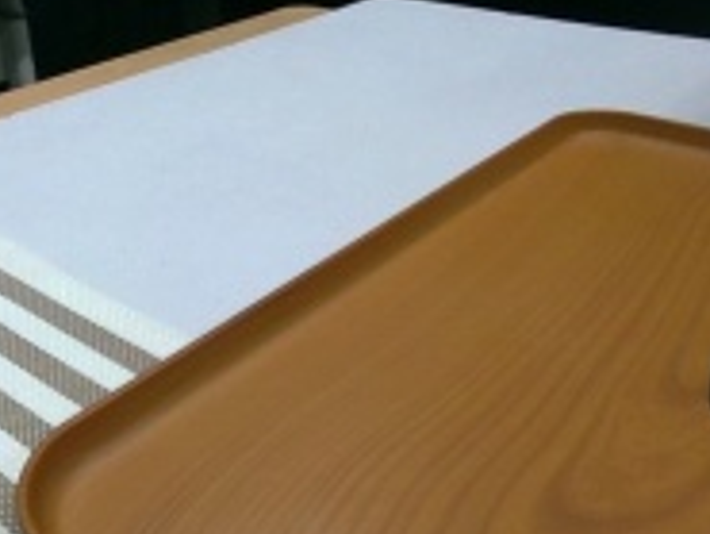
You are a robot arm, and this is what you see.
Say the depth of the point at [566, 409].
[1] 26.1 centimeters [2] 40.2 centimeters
1
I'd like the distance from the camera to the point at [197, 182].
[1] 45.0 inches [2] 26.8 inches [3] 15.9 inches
3
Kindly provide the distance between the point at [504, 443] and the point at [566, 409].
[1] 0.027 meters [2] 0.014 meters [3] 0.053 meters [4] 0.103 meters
1
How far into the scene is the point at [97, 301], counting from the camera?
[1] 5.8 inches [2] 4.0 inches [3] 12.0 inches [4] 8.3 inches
3
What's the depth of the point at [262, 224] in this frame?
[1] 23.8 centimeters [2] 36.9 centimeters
2
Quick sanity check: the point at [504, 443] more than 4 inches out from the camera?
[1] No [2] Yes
2
